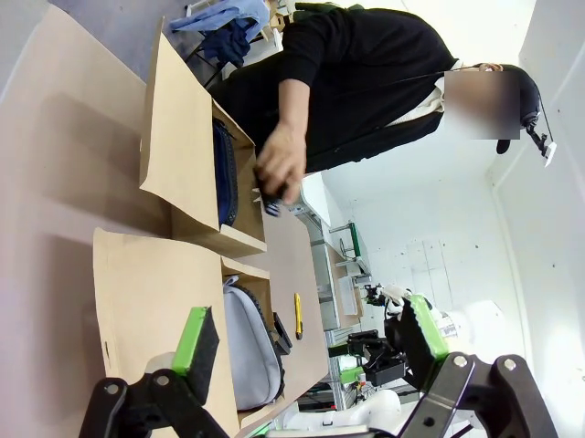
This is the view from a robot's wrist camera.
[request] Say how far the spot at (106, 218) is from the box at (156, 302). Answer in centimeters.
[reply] Close to 13.5 centimeters.
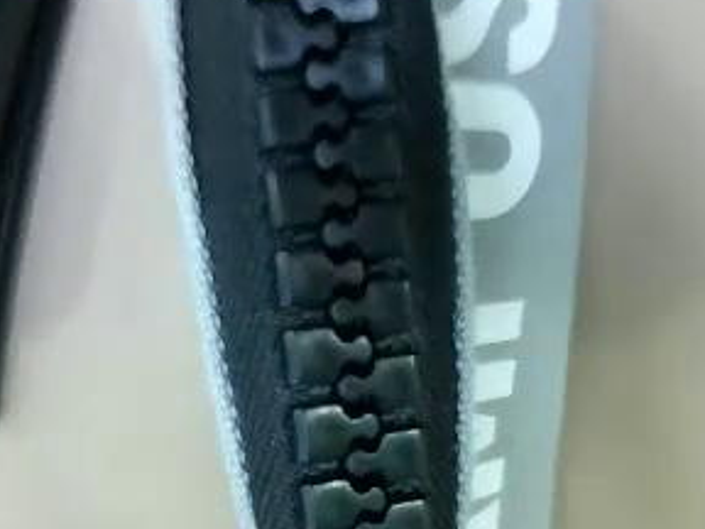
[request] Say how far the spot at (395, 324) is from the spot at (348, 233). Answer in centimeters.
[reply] Close to 0.9 centimeters.
